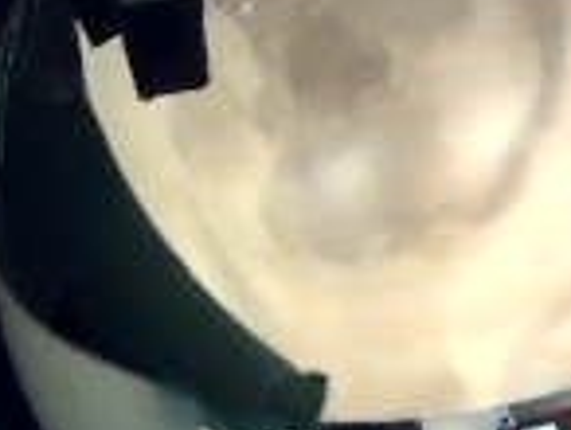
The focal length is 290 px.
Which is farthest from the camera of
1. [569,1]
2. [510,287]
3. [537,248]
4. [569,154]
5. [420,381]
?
[420,381]

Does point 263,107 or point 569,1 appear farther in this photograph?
point 263,107

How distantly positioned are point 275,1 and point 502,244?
0.676 ft

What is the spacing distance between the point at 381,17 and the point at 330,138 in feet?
0.243

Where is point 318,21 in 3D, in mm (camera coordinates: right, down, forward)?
(6, -103, 155)

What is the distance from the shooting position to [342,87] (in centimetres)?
16.3

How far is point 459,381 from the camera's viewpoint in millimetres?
237

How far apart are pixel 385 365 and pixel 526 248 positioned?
0.179 m

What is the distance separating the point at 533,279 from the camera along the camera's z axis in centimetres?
15.2

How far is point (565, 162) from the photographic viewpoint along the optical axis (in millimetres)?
108

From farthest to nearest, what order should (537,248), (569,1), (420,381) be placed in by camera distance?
(420,381), (537,248), (569,1)

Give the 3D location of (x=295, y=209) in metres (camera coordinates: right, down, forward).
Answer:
(0.007, -0.004, 0.217)

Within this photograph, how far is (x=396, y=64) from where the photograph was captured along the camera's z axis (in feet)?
0.461

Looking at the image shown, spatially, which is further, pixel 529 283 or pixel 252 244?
pixel 252 244

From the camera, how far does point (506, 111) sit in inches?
4.62

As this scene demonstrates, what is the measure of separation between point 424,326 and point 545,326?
10.1cm

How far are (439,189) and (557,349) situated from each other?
0.630 ft

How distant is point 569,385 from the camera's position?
0.614 feet

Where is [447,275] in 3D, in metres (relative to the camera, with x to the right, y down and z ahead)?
(0.103, 0.045, 0.183)

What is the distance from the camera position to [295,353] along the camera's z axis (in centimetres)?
31.1

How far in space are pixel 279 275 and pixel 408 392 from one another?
177 mm

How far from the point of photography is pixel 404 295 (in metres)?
0.209

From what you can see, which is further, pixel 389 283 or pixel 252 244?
pixel 252 244
